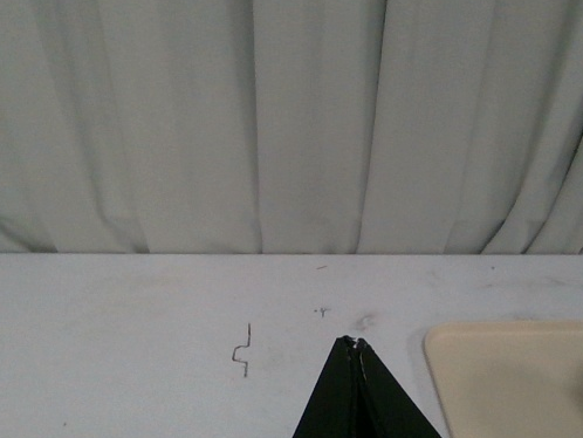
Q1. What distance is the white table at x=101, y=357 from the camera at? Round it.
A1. about 44 centimetres

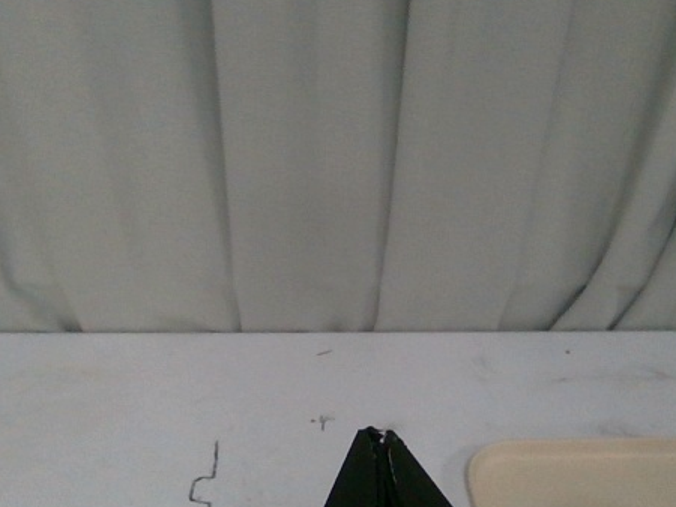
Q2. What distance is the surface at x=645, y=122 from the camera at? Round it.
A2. about 43 centimetres

